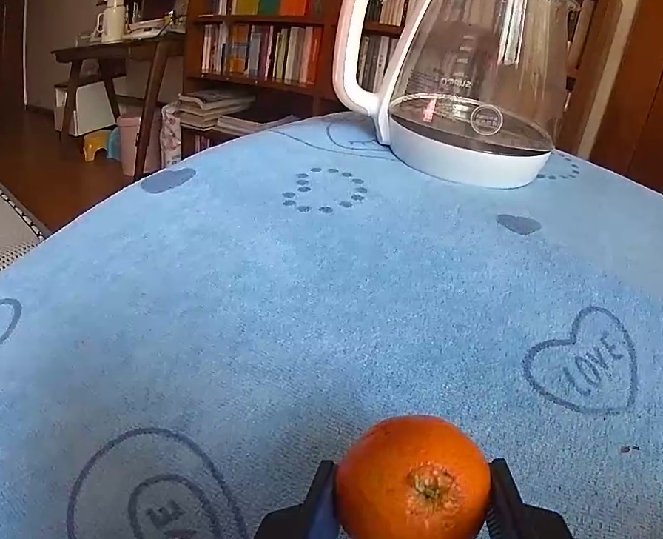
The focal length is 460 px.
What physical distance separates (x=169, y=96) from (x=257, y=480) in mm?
2285

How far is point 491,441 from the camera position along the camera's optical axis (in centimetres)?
15.0

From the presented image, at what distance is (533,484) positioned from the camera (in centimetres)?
13.5

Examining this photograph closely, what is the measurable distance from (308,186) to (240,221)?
2.38 inches

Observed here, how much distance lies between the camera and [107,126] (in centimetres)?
268.5

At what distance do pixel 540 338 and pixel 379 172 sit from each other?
0.181m

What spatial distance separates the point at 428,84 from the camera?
341mm

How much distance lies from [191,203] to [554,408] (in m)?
0.226

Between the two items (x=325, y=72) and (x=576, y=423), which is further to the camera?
(x=325, y=72)

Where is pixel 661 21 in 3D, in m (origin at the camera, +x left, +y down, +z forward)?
(-0.864, -0.775, 0.907)

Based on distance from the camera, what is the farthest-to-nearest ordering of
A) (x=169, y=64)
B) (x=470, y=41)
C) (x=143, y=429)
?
(x=169, y=64) > (x=470, y=41) > (x=143, y=429)

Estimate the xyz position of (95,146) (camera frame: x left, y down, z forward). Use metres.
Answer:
(1.519, -0.838, 2.572)

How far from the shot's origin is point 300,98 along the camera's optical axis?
5.559ft

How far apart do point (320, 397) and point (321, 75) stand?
1538 millimetres

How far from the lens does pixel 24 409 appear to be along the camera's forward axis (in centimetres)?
14.2

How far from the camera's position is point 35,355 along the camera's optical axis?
0.165 m

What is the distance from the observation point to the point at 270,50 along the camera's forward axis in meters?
1.607

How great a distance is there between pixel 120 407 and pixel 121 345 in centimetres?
3.3

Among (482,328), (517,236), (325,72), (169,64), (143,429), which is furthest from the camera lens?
(169,64)

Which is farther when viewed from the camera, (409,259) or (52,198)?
(52,198)

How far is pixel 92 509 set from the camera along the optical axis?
11.5 cm

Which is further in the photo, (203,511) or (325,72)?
(325,72)

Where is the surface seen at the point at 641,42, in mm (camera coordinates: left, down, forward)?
(-827, -714, 973)
